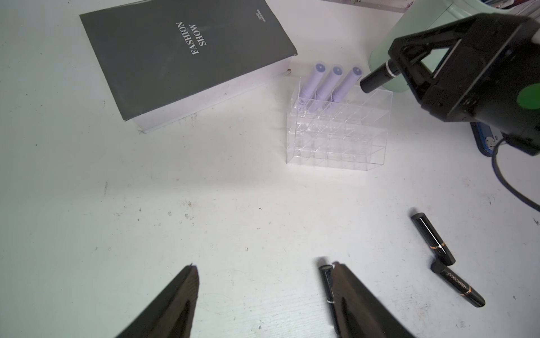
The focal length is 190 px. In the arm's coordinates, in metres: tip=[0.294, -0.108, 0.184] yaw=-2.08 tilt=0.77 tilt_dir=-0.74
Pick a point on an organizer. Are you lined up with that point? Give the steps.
Organizer: at (338, 148)
Going straight down, the gripper lands at: (239, 241)
Offset right in the picture ≈ 0.164 m
Offset up in the picture ≈ 0.137 m
Picture right, in the arm's axes = (cos(yaw), sin(yaw)) = (cos(-2.08), sin(-2.08)) = (-0.487, -0.873)
Picture up, in the arm's axes = (-sin(yaw), cos(yaw)) = (0.873, -0.487)
Move = offset right × picture right + offset up × picture up = 0.164 × (-0.487, -0.873) + 0.137 × (0.873, -0.487) = (0.040, -0.210) m
Goal = tip + move = (0.294, -0.108) + (0.040, -0.210) = (0.334, -0.318) m
Distance to move = √(0.040² + (-0.210)²) = 0.214 m
Lined up (within 0.02 m)? 0.214 ≥ 0.02, so no
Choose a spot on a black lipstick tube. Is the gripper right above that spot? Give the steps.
Black lipstick tube: at (422, 223)
Going straight down, the gripper lands at: (239, 241)
Offset right in the picture ≈ 0.289 m
Offset up in the picture ≈ 0.022 m
Picture right, in the arm's axes = (cos(yaw), sin(yaw)) = (cos(-2.08), sin(-2.08)) = (-0.487, -0.873)
Picture up, in the arm's axes = (-sin(yaw), cos(yaw)) = (0.873, -0.487)
Move = offset right × picture right + offset up × picture up = 0.289 × (-0.487, -0.873) + 0.022 × (0.873, -0.487) = (-0.122, -0.263) m
Goal = tip + move = (0.294, -0.108) + (-0.122, -0.263) = (0.172, -0.371) m
Distance to move = √((-0.122)² + (-0.263)²) = 0.290 m
Lined up (within 0.02 m)? 0.290 ≥ 0.02, so no
